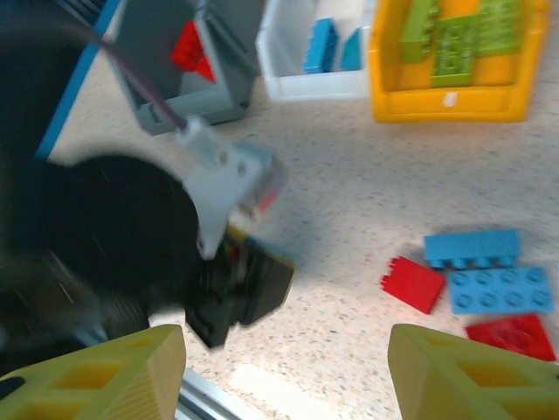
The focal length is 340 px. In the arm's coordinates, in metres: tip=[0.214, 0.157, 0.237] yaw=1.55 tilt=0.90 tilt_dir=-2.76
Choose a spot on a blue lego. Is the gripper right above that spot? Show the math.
Blue lego: at (495, 290)
Going straight down, the gripper lands at: (404, 336)
Offset right in the picture ≈ 0.070 m
Offset up in the picture ≈ 0.031 m
Picture right, in the arm's axes = (cos(yaw), sin(yaw)) = (cos(1.55), sin(1.55)) = (0.021, 1.000)
Picture up, in the arm's axes = (-sin(yaw), cos(yaw)) = (-1.000, 0.021)
Move = offset right × picture right + offset up × picture up = 0.070 × (0.021, 1.000) + 0.031 × (-1.000, 0.021) = (-0.030, 0.071) m
Target = tip + move = (0.214, 0.157) + (-0.030, 0.071) = (0.184, 0.228) m
Distance to move = √((-0.030)² + 0.071²) = 0.077 m
Lined up (within 0.02 m)? 0.077 ≥ 0.02, so no
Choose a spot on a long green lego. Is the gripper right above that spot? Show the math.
Long green lego: at (416, 38)
Going straight down, the gripper lands at: (404, 336)
Offset right in the picture ≈ 0.048 m
Offset up in the picture ≈ 0.261 m
Picture right, in the arm's axes = (cos(yaw), sin(yaw)) = (cos(1.55), sin(1.55)) = (0.021, 1.000)
Picture up, in the arm's axes = (-sin(yaw), cos(yaw)) = (-1.000, 0.021)
Move = offset right × picture right + offset up × picture up = 0.048 × (0.021, 1.000) + 0.261 × (-1.000, 0.021) = (-0.260, 0.053) m
Target = tip + move = (0.214, 0.157) + (-0.260, 0.053) = (-0.046, 0.210) m
Distance to move = √((-0.260)² + 0.053²) = 0.265 m
Lined up (within 0.02 m)? 0.265 ≥ 0.02, so no
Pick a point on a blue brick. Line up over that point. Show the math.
Blue brick: at (319, 60)
Going straight down, the gripper lands at: (404, 336)
Offset right in the picture ≈ -0.049 m
Offset up in the picture ≈ 0.277 m
Picture right, in the arm's axes = (cos(yaw), sin(yaw)) = (cos(1.55), sin(1.55)) = (0.021, 1.000)
Picture up, in the arm's axes = (-sin(yaw), cos(yaw)) = (-1.000, 0.021)
Move = offset right × picture right + offset up × picture up = -0.049 × (0.021, 1.000) + 0.277 × (-1.000, 0.021) = (-0.278, -0.043) m
Target = tip + move = (0.214, 0.157) + (-0.278, -0.043) = (-0.064, 0.114) m
Distance to move = √((-0.278)² + (-0.043)²) = 0.281 m
Lined up before the move (within 0.02 m)? 0.281 ≥ 0.02, so no
